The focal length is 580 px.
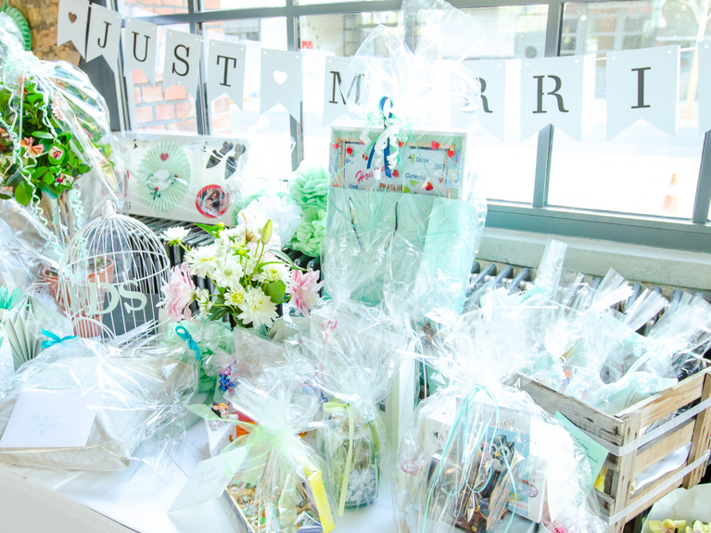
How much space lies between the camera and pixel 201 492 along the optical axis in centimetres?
89

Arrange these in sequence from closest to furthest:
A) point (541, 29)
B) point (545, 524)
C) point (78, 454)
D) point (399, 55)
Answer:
point (545, 524) → point (78, 454) → point (399, 55) → point (541, 29)

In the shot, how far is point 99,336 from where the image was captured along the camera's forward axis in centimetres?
134

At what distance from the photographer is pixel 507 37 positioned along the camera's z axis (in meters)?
1.59

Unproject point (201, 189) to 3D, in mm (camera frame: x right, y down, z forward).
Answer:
(-482, -240, 1793)

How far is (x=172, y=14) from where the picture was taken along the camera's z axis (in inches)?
79.3

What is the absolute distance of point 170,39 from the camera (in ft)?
5.86

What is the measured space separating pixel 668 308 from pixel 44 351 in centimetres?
126

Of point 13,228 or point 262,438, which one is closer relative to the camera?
point 262,438

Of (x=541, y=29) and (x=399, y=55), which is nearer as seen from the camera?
(x=399, y=55)

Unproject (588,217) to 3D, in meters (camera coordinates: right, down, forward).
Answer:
(0.62, -0.13, 1.59)

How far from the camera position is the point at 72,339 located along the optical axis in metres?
1.17

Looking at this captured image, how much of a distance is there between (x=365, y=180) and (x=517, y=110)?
425 millimetres

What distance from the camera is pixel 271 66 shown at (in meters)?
1.61

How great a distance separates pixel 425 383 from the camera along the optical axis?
1131 millimetres

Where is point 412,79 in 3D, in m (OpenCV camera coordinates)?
(0.12, -0.40, 1.25)

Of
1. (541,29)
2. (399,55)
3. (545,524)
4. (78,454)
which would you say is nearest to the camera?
(545,524)

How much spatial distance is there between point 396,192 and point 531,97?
413 mm

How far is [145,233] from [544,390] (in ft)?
3.39

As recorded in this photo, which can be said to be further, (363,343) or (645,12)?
(645,12)

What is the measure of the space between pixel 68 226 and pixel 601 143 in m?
1.48

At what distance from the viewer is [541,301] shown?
1.12m

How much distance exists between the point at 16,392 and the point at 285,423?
573 mm
